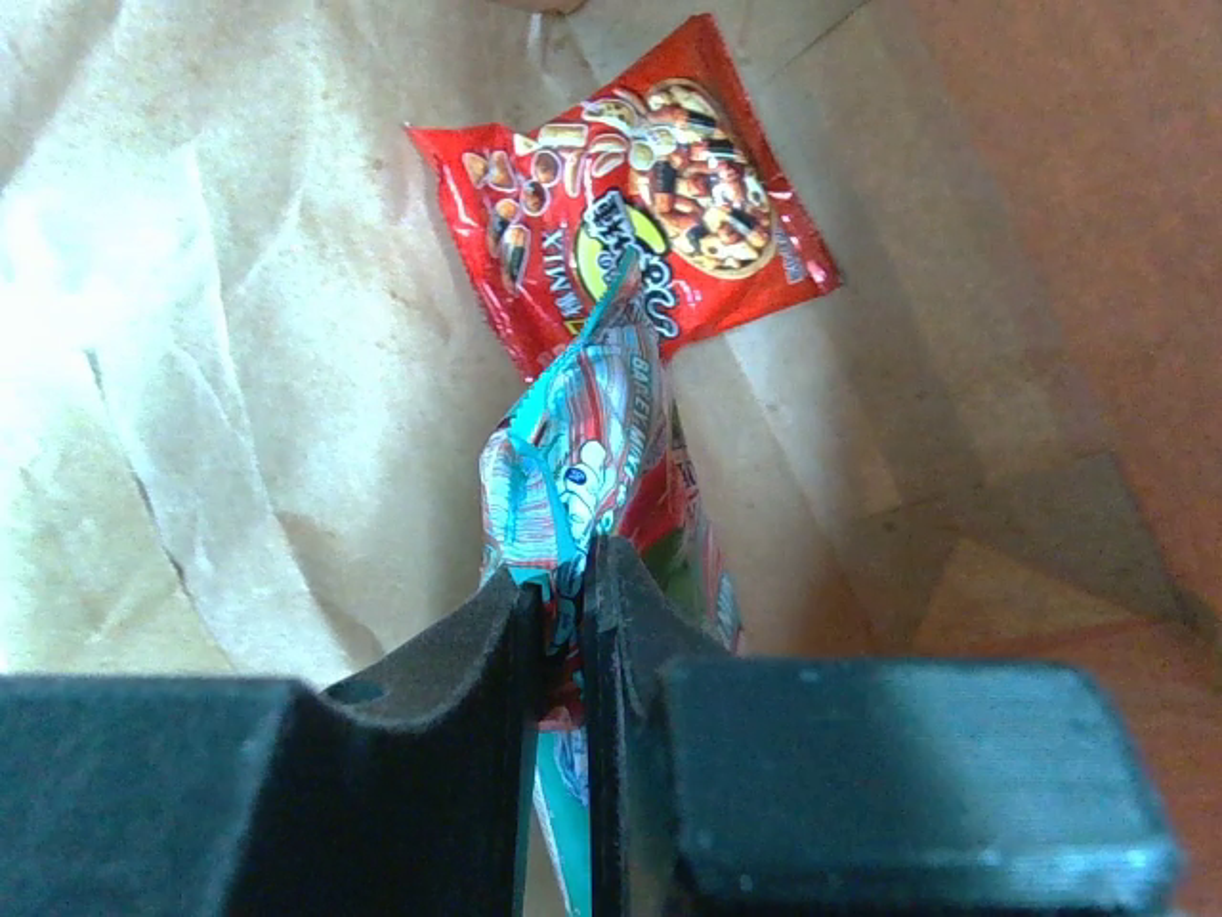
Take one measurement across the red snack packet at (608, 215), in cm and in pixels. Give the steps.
True size ≈ 11.8 cm
Edge pixels: (466, 271), (771, 151)
Size in pixels = √((771 − 466)² + (271 − 151)²) = 328 px
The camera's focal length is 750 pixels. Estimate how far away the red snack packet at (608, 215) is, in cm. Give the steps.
Distance from the camera = focal length × true size ÷ size in pixels = 750 × 11.8 ÷ 328 = 27.0 cm
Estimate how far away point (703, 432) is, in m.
0.297
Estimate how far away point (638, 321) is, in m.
0.178
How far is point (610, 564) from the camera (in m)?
0.123
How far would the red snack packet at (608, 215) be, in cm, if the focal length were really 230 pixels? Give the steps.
Distance from the camera = focal length × true size ÷ size in pixels = 230 × 11.8 ÷ 328 = 8.3 cm
